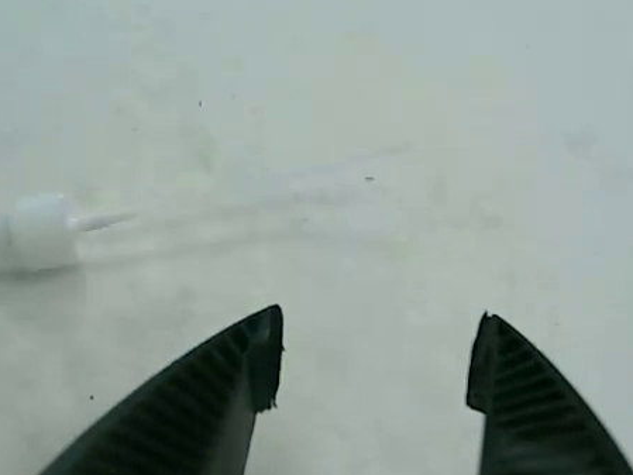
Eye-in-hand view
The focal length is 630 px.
depth of the table at (496,107)
a) 57.5 cm
b) 27.6 cm
c) 13.2 cm
b) 27.6 cm
depth from camera for pixel (513,7)
a) 58.2 cm
b) 8.8 cm
c) 16.5 cm
d) 31.0 cm
d) 31.0 cm
Depth reading at pixel (9,4)?
a) 41.1 cm
b) 28.7 cm
b) 28.7 cm
From this vantage point, how far off is pixel (463,230)?
a) 11.6 cm
b) 24.2 cm
b) 24.2 cm
Estimate how far from the lens pixel (468,324) is.
a) 8.9 cm
b) 22.1 cm
c) 14.1 cm
b) 22.1 cm
Pixel (37,358) is how far from the camera?
a) 11.1 cm
b) 6.0 cm
c) 20.7 cm
d) 38.5 cm
c) 20.7 cm
Distance of pixel (379,16) from the lens?
a) 65.3 cm
b) 14.0 cm
c) 140.9 cm
d) 30.3 cm
d) 30.3 cm
